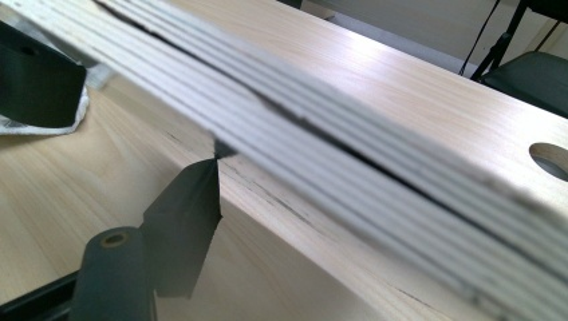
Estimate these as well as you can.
Operator: From this vantage point, how far off is pixel (284, 63)?
Robot: 12.9 inches
Operator: What is the distance between the camera and pixel (135, 213)?
Robot: 7.4 inches
Operator: Which sits further from the lens, pixel (377, 28) or pixel (64, 163)?
Robot: pixel (377, 28)
Operator: In terms of distance from the camera, does pixel (545, 62) exceed pixel (105, 126)?
Robot: yes
Operator: What's the distance from my viewpoint to pixel (189, 298)?
Robot: 6.1 inches
Operator: What's the spatial distance between pixel (64, 163) and pixel (284, 63)?
Robot: 9.0 inches
